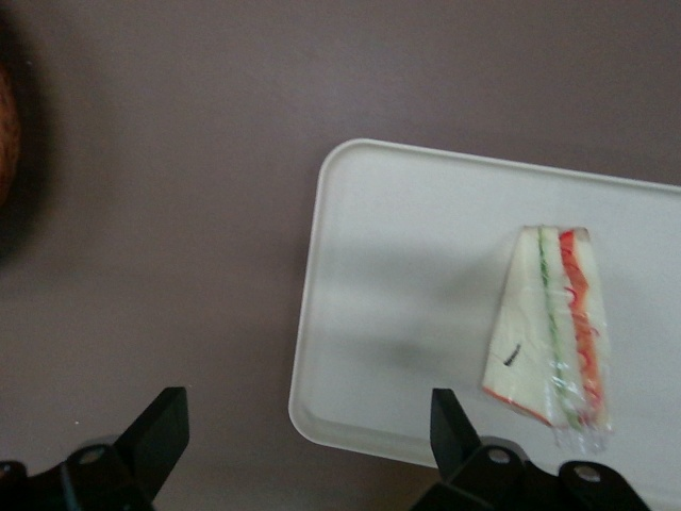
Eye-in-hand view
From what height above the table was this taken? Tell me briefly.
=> It's 33.1 centimetres up.
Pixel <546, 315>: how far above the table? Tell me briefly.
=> It's 3.8 centimetres up.
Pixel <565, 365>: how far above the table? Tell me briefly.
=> Its height is 5.9 centimetres.
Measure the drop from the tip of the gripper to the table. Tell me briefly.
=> The drop is 18.5 centimetres.
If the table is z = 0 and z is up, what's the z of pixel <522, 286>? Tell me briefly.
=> It's 1.6 centimetres up.
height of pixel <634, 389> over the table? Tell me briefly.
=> It's 0.0 centimetres up.
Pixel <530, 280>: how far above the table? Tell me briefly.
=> Its height is 1.7 centimetres.
